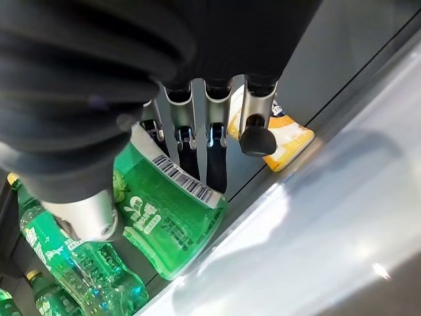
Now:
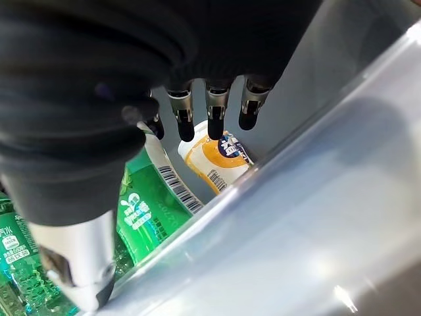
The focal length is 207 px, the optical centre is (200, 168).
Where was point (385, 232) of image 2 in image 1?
out of view
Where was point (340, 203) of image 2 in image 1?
out of view
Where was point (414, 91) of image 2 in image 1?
out of view
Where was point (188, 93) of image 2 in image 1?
on the gripper
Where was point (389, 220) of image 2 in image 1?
out of view
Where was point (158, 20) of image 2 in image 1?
on the gripper
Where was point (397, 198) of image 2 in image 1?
out of view
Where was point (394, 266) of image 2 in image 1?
out of view
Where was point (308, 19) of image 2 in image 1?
on the gripper
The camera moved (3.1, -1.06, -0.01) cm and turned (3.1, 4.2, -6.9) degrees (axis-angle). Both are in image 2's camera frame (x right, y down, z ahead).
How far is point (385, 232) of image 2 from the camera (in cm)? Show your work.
Same point in image 1: out of view, so can't triangulate
Depth by eye ~ 10.7 cm
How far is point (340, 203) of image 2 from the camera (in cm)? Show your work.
Same point in image 1: out of view, so can't triangulate
Depth by eye ~ 9.0 cm
